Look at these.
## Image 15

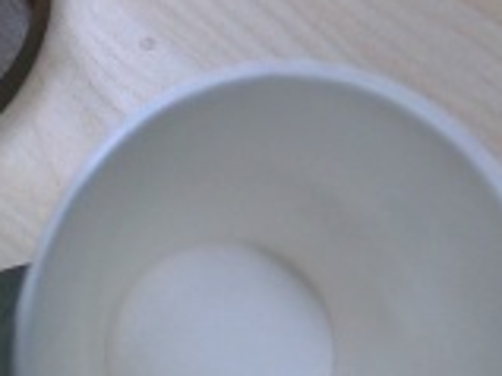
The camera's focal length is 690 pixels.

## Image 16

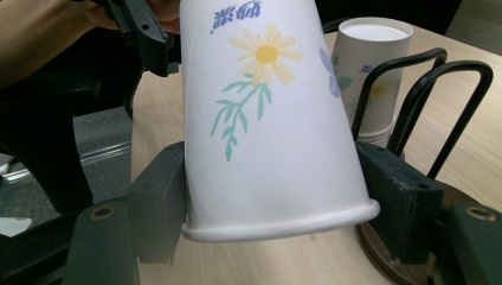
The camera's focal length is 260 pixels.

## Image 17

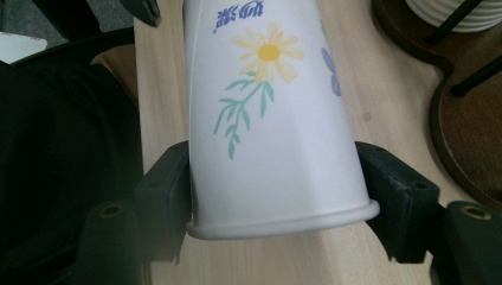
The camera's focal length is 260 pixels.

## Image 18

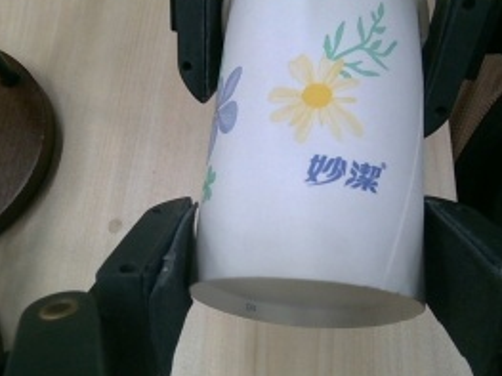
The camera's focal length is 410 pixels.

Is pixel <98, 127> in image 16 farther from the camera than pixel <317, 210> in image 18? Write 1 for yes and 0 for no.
1
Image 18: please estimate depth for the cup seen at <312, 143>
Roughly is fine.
About 7 cm.
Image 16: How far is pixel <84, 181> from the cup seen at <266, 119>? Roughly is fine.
About 51 cm.
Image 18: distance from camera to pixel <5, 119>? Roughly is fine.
About 18 cm.
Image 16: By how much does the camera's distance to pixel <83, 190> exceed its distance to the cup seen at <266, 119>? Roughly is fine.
About 41 cm.
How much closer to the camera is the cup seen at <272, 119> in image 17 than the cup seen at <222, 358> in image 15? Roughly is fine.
10 cm.
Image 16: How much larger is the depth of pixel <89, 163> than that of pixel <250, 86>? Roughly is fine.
About 131 cm.
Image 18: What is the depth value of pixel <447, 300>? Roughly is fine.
About 8 cm.
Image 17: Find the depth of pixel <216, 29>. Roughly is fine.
About 7 cm.
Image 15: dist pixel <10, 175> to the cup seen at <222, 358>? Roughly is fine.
About 7 cm.
